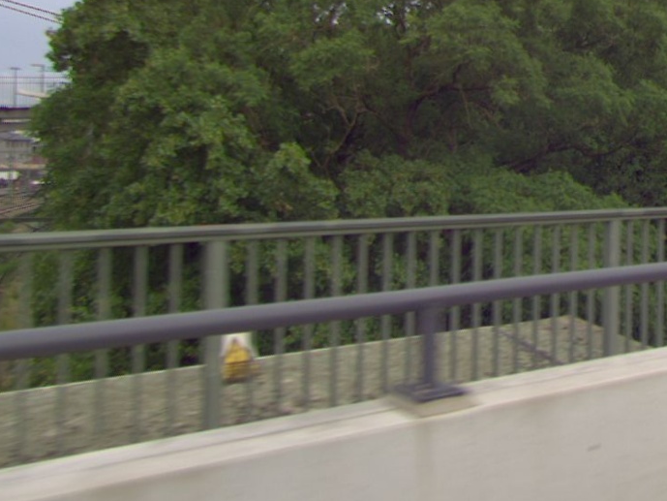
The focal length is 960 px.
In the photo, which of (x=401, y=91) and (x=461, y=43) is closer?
(x=461, y=43)

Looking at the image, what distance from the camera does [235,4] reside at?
18340 millimetres

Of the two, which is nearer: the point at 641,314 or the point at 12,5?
the point at 641,314

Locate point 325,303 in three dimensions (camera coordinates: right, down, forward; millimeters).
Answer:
(-72, 805, 15790)

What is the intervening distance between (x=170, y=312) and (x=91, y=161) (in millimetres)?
5627

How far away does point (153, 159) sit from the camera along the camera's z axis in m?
15.5

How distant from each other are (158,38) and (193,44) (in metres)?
1.97

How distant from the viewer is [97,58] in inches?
739

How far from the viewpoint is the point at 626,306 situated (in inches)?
581

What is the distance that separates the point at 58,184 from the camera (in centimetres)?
1948

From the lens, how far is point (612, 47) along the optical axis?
20664mm

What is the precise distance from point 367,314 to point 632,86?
7.44 m

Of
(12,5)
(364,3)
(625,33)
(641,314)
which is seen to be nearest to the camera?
(641,314)

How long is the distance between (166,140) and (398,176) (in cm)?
390

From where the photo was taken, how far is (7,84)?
4142 cm

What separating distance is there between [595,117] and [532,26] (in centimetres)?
394

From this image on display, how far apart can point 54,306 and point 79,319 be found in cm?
229

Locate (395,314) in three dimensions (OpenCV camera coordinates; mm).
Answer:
(1050, 1018, 16271)

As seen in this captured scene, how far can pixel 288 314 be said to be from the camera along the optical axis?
1588cm

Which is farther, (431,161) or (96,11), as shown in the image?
(431,161)

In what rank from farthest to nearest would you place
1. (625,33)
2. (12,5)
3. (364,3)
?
(12,5) → (625,33) → (364,3)

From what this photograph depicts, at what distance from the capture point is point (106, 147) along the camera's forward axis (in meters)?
16.6

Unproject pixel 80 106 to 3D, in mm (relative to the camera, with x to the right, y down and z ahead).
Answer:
(-4607, -2651, 19367)
